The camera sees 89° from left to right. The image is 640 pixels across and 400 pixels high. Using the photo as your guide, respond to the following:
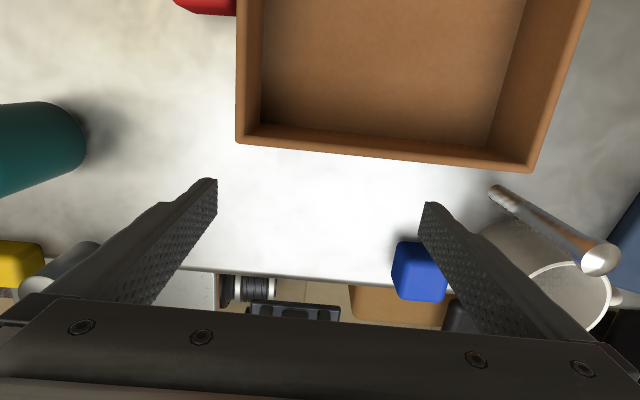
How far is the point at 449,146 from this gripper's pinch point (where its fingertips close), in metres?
0.164

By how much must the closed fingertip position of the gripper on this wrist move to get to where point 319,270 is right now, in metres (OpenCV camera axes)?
(-0.001, 0.078, 0.178)

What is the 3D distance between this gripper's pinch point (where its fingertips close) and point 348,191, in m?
0.148

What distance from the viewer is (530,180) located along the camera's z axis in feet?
1.143

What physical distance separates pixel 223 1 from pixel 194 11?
42mm

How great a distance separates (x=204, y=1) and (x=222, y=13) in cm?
2.9

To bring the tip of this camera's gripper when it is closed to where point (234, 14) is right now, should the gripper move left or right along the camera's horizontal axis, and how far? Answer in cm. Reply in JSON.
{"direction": "left", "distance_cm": 7.3}

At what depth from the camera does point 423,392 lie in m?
0.062

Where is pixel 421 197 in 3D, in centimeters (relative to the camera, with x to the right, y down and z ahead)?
(11.0, -0.3, 35.5)

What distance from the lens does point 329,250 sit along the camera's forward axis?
0.377m

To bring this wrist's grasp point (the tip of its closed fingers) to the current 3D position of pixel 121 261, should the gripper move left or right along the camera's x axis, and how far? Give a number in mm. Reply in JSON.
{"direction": "left", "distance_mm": 66}

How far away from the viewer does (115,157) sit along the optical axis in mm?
339

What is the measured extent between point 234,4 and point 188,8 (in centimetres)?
3.9

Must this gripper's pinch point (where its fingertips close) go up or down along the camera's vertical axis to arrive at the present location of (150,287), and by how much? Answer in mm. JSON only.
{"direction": "down", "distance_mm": 28}

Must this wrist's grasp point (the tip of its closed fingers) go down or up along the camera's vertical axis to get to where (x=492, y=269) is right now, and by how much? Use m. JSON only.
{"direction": "down", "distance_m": 0.023}

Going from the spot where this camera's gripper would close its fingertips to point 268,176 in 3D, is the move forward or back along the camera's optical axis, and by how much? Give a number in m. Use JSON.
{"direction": "forward", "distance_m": 0.138}

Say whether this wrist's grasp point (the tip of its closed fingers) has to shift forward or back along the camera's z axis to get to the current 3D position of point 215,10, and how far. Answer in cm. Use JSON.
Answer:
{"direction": "forward", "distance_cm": 5.5}

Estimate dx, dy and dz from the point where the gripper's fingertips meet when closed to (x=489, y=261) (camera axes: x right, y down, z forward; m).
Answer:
(0.071, 0.021, -0.070)

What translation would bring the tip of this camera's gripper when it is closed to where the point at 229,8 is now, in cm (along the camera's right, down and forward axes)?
(-7.1, -15.4, 4.7)

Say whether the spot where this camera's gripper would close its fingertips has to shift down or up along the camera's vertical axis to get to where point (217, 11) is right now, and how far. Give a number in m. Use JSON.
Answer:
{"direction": "up", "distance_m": 0.158}
